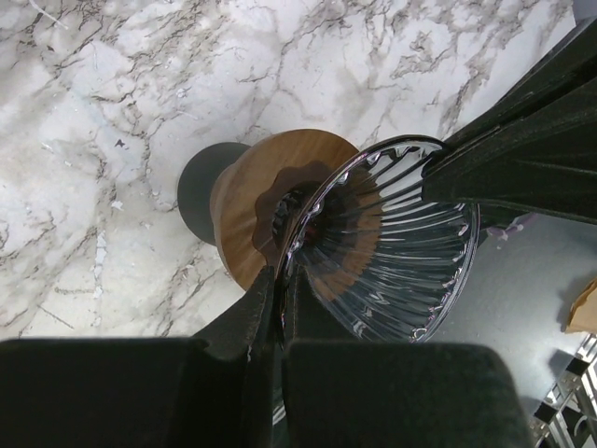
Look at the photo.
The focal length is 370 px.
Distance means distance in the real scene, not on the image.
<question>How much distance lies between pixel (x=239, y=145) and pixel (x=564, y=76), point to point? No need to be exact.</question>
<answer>0.24 metres</answer>
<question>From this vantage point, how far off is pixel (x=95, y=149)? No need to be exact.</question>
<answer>0.27 metres</answer>
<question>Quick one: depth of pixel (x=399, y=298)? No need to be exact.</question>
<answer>0.19 metres</answer>
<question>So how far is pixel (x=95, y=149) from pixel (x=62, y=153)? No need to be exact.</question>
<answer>0.02 metres</answer>
